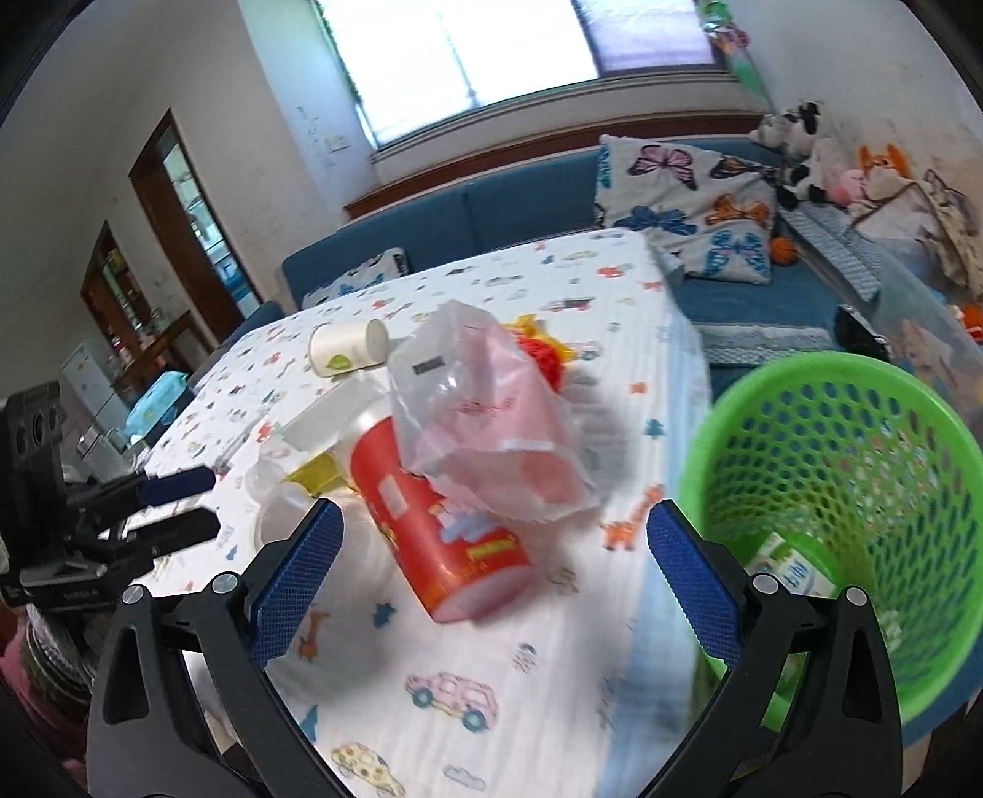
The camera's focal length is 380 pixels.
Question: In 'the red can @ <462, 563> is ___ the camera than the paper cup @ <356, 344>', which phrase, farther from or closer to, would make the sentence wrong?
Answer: Farther from.

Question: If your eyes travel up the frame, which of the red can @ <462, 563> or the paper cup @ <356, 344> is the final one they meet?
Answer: The paper cup.

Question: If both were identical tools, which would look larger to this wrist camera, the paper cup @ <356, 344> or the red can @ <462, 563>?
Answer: The red can.

